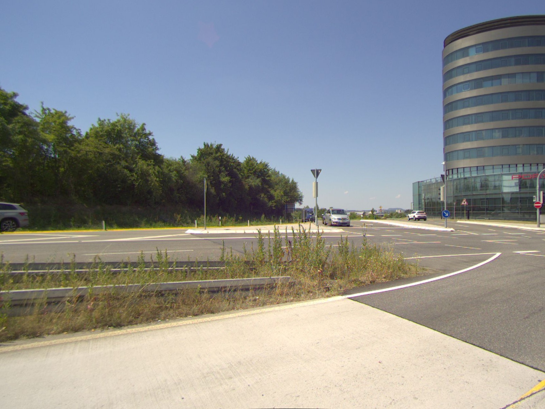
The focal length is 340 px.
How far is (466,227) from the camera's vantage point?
2582 centimetres

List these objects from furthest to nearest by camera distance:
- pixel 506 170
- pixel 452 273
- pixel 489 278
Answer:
pixel 506 170 > pixel 452 273 > pixel 489 278

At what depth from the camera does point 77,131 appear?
2839 centimetres

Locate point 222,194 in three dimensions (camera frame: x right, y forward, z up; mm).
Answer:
(-6695, 45375, 1293)

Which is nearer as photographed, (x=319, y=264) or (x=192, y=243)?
(x=319, y=264)

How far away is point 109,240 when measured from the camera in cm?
1243

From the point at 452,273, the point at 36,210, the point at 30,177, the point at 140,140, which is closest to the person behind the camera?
the point at 452,273

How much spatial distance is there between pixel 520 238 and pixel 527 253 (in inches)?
300

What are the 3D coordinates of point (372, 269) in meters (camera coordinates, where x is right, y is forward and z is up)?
(2.24, 7.39, -1.41)

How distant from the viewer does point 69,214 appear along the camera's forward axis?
84.8ft

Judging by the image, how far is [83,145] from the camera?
26.9 m

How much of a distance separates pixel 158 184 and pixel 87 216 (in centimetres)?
1029

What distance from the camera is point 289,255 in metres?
7.20

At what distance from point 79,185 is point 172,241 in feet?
72.4

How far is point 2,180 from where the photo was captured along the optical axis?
88.6 ft

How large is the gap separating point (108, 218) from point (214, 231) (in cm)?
1524

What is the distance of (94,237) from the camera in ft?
44.0

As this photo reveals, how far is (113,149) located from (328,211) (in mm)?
19763

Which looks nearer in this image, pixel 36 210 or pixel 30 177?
pixel 36 210

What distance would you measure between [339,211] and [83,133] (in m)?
23.2

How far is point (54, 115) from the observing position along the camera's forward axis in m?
28.4

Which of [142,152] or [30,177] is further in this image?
[142,152]

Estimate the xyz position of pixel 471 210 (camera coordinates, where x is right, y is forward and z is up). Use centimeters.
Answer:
(3883, 6326, -104)
